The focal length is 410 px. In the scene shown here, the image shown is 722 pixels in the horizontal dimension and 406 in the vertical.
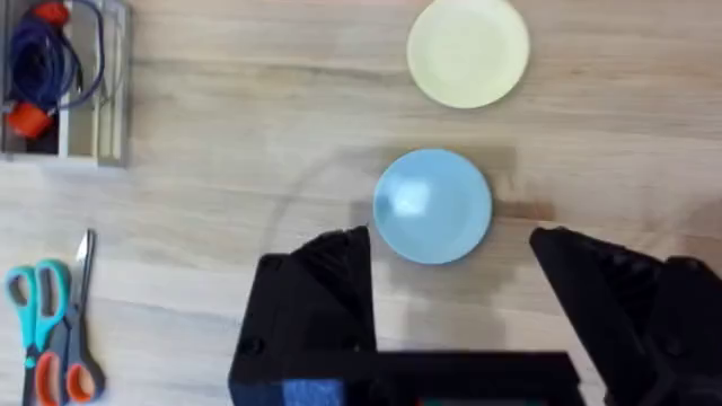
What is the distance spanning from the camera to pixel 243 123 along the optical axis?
0.441 meters

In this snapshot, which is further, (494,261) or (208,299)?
(208,299)

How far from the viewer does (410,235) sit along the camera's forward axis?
0.417m

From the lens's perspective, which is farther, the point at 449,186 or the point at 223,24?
the point at 223,24

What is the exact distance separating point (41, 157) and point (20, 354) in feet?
0.800

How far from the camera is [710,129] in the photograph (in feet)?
1.255

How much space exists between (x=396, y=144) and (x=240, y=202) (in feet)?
0.582

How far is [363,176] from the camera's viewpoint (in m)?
0.425

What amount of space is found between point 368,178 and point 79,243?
34.0 centimetres

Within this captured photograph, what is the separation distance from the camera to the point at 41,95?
416 mm

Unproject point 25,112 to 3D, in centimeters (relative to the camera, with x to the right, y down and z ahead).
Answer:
(-34.4, -9.8, 42.6)

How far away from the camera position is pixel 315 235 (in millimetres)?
434

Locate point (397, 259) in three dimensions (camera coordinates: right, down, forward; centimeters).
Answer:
(4.1, 5.4, 42.3)

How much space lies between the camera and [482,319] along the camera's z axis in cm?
41.5

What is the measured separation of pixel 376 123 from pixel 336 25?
110 mm

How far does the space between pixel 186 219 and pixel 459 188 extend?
295 mm

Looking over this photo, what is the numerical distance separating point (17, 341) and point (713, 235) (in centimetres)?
75.3

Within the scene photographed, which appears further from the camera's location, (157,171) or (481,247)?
(157,171)

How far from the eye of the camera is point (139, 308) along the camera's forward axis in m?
0.465

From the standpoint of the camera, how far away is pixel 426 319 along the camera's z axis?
0.422 metres

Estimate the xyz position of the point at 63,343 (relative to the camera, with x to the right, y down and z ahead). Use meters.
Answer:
(-0.335, 0.155, 0.468)
